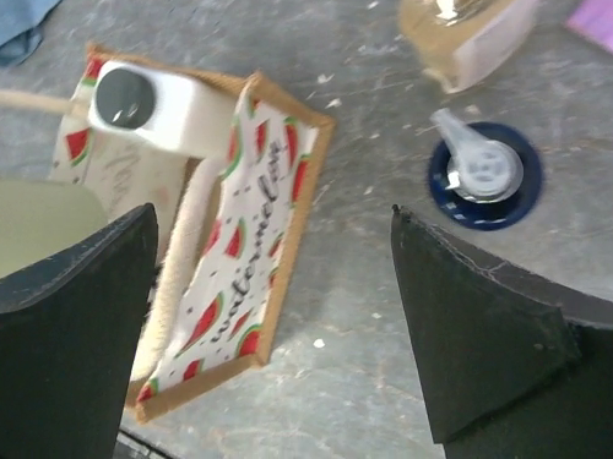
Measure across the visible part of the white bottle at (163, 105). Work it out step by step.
True span ≈ 4.5 cm
Opposite edges: (154, 146), (171, 72)
Apparent span = sqrt((171 - 154)^2 + (146 - 72)^2) = 76 px
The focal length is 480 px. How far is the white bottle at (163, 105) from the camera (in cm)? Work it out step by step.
Depth = focal length * true span / apparent span = 480 * 4.5 / 76 = 28.4 cm
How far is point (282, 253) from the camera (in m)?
0.397
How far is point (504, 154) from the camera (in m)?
0.193
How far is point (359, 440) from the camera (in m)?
0.378
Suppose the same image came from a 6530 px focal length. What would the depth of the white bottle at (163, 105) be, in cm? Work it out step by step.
Depth = focal length * true span / apparent span = 6530 * 4.5 / 76 = 386.6 cm
